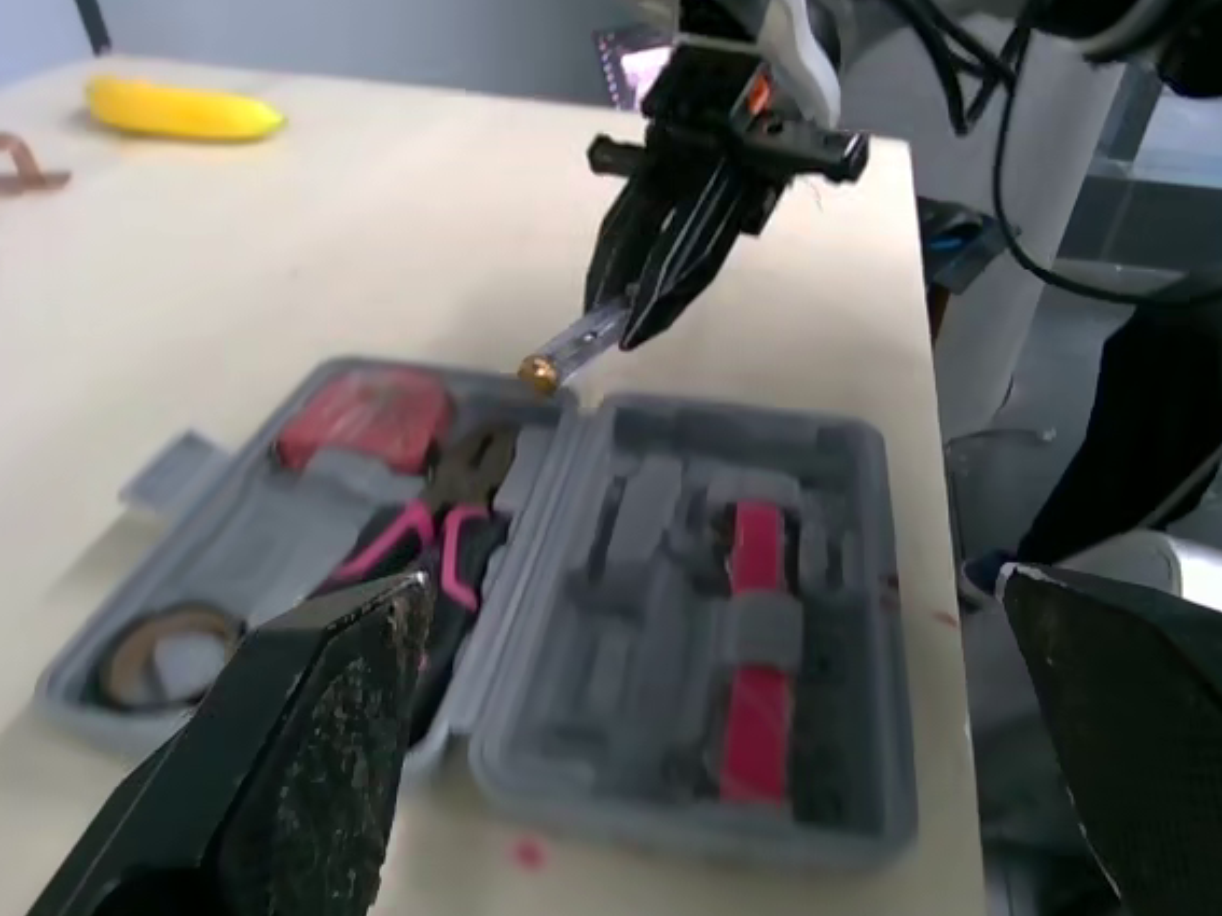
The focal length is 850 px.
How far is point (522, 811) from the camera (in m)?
0.211
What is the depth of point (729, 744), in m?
0.231
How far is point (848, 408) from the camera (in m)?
0.389
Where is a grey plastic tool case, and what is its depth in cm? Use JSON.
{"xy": [606, 645], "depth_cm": 25.9}
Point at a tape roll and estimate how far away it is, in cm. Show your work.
Location: (167, 660)
Opposite edges: (127, 711), (204, 604)
Size in pixels = √((204 − 127)² + (711 − 604)²) = 132 px
Real size ≈ 3.7 cm
Distance = focal length × real size / size in pixels = 850 × 3.7 / 132 = 23.8 cm
